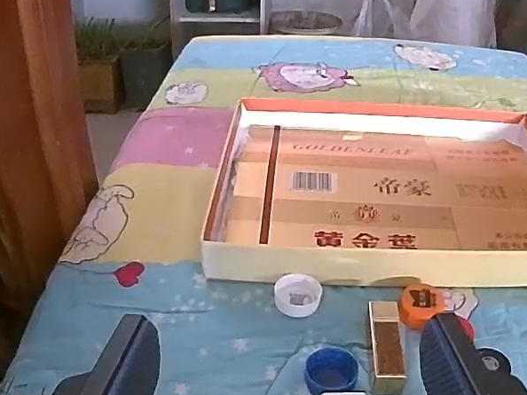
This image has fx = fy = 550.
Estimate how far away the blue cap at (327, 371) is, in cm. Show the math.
True size ~ 3.1 cm
Edge pixels: (304, 371), (359, 371)
Size in pixels = 359 - 304 = 55 px
Distance = focal length * true size / size in pixels = 550 * 3.1 / 55 = 31.0 cm
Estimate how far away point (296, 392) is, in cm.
29.1
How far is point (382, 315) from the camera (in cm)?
32.3
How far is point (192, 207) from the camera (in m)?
0.434
